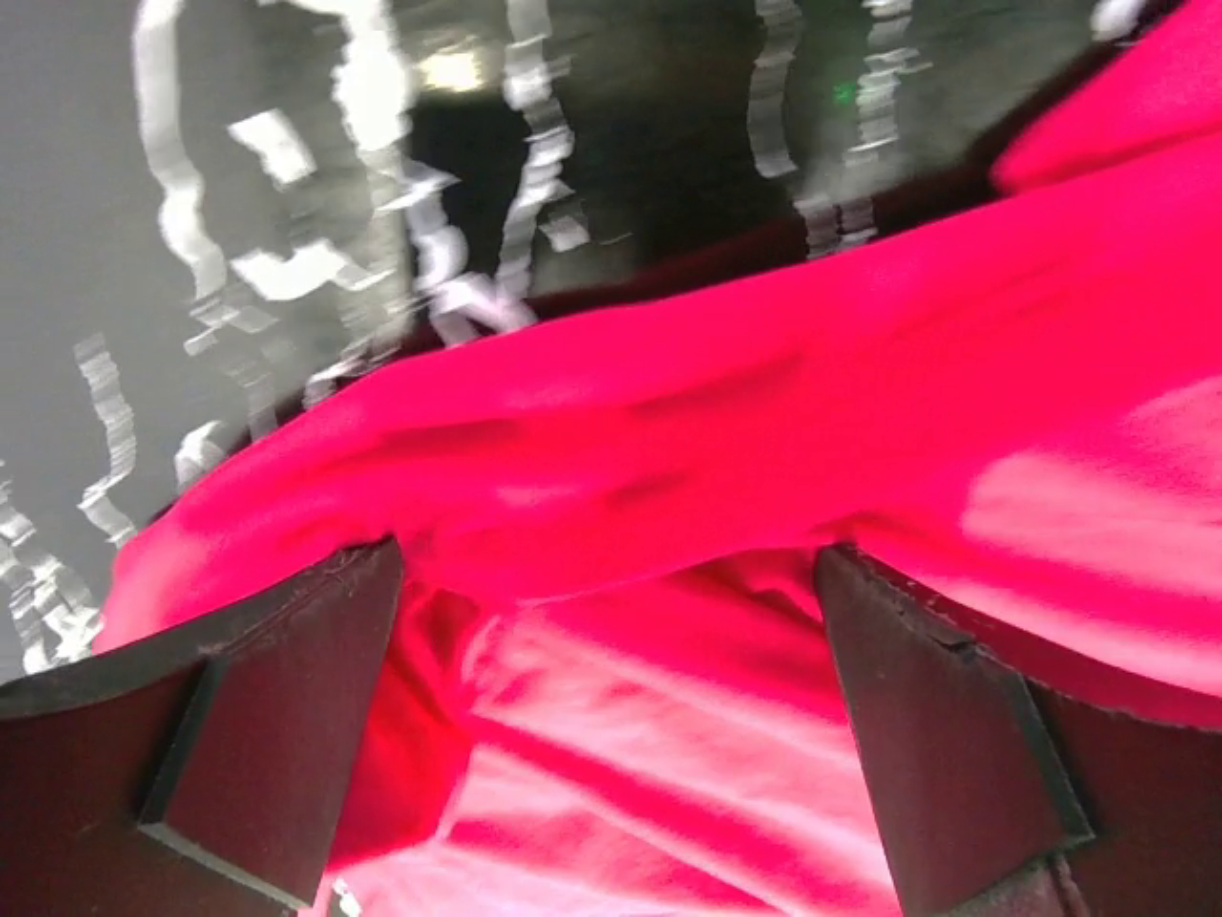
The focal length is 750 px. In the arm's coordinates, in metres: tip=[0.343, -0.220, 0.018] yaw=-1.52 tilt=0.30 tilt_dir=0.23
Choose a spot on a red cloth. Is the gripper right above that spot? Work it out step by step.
Red cloth: pixel (978, 396)
Going straight down, the gripper lands at: (604, 562)
Offset right in the image ≈ 0.060 m
Offset up in the image ≈ 0.043 m
Image right, in the arm's axes = (cos(yaw), sin(yaw)) = (cos(-1.52), sin(-1.52)) = (0.051, -0.999)
Image up, in the arm's axes = (-sin(yaw), cos(yaw)) = (0.999, 0.051)
Move = offset right × image right + offset up × image up = 0.060 × (0.051, -0.999) + 0.043 × (0.999, 0.051) = (0.046, -0.058) m
Target = tip + move = (0.343, -0.220) + (0.046, -0.058) = (0.389, -0.278) m
Distance to move = √(0.046² + (-0.058)²) = 0.074 m
Lined up (within 0.02 m)? 0.074 ≥ 0.02, so no
